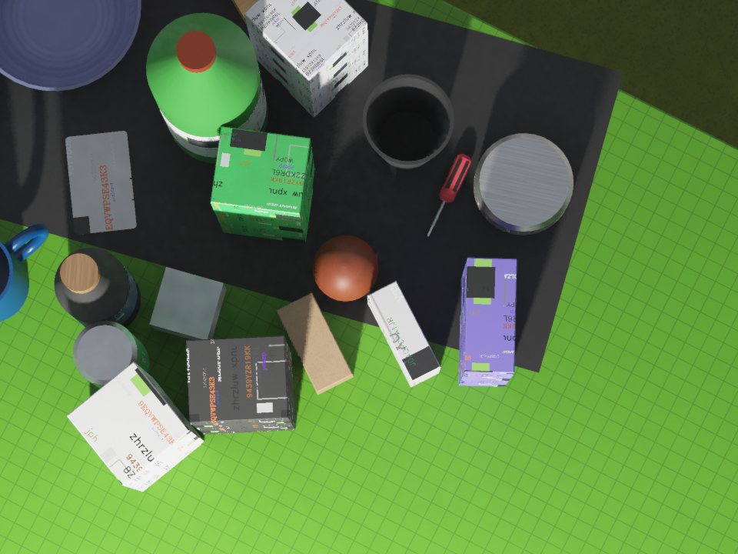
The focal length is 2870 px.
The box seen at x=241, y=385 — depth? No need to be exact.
Looks like 2.3 m.
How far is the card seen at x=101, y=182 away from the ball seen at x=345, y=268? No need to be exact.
Somewhere around 0.2 m.
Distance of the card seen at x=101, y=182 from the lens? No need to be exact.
Around 2.5 m.
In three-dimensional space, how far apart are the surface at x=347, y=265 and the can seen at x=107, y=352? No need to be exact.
That's roughly 0.2 m.
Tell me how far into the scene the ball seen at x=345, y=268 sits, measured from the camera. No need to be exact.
Depth: 2.4 m.
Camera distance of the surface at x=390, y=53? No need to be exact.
About 2.5 m from the camera.
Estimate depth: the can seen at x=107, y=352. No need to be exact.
About 2.3 m.
